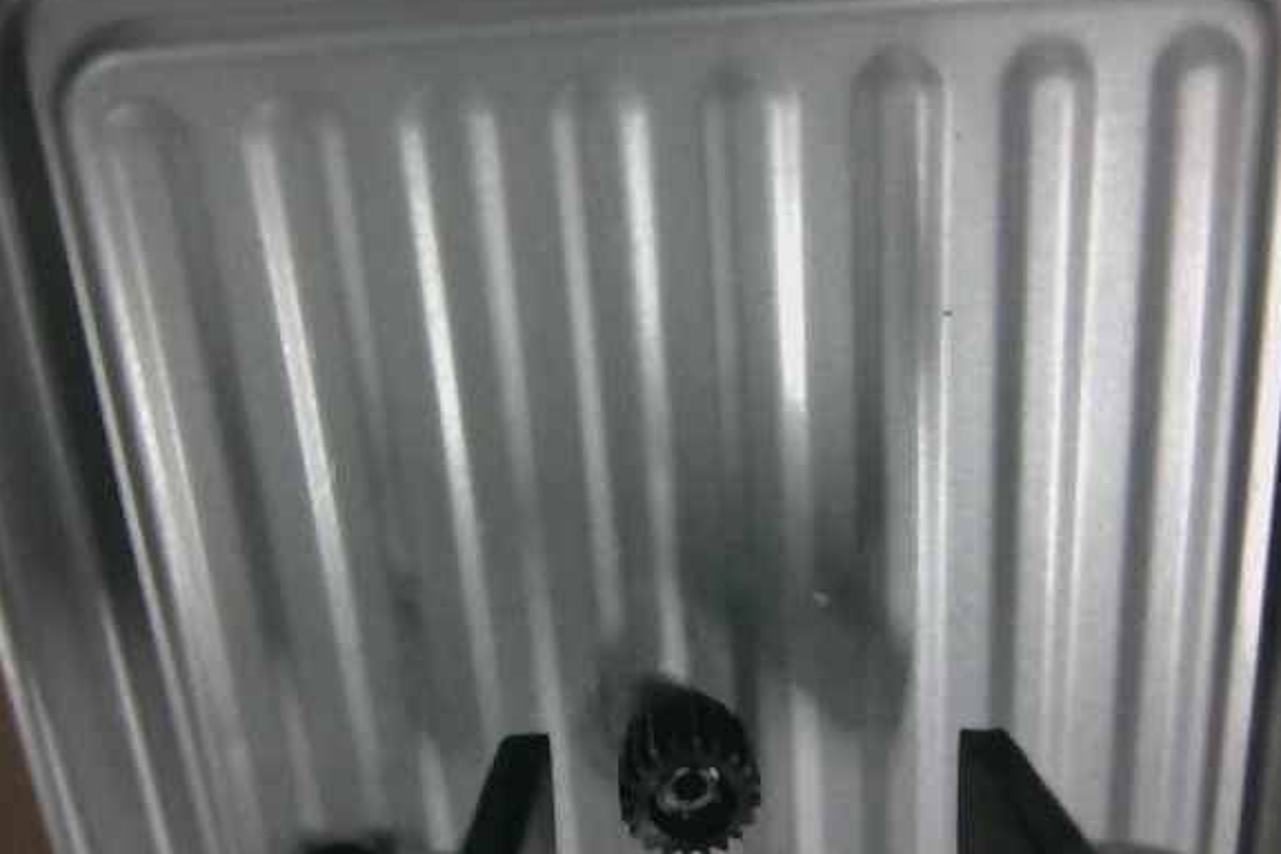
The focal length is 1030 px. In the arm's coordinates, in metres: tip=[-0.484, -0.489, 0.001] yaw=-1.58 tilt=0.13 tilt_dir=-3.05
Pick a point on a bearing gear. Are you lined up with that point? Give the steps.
Bearing gear: pixel (690, 781)
Going straight down, the gripper lands at: (754, 790)
Gap right in the image ≈ -0.010 m
Gap up in the image ≈ 0.002 m
Image right, in the arm's axes = (cos(yaw), sin(yaw)) = (cos(-1.58), sin(-1.58)) = (-0.009, -1.000)
Image up, in the arm's axes = (-sin(yaw), cos(yaw)) = (1.000, -0.009)
Move = gap right × image right + gap up × image up = -0.010 × (-0.009, -1.000) + 0.002 × (1.000, -0.009) = (0.002, 0.010) m
New position = tip + move = (-0.484, -0.489) + (0.002, 0.010) = (-0.482, -0.479) m
Distance to move = √(0.002² + 0.010²) = 0.010 m
Lined up (within 0.02 m)? 0.010 < 0.02, so yes
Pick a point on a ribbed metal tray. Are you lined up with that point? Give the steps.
Ribbed metal tray: pixel (1273, 10)
Going straight down, the gripper lands at: (754, 790)
Gap right in the image ≈ 0.068 m
Gap up in the image ≈ 0.114 m
Image right, in the arm's axes = (cos(yaw), sin(yaw)) = (cos(-1.58), sin(-1.58)) = (-0.009, -1.000)
Image up, in the arm's axes = (-sin(yaw), cos(yaw)) = (1.000, -0.009)
Move = gap right × image right + gap up × image up = 0.068 × (-0.009, -1.000) + 0.114 × (1.000, -0.009) = (0.113, -0.069) m
New position = tip + move = (-0.484, -0.489) + (0.113, -0.069) = (-0.371, -0.558) m
Distance to move = √(0.113² + (-0.069)²) = 0.132 m
Lined up (within 0.02 m)? 0.132 ≥ 0.02, so no
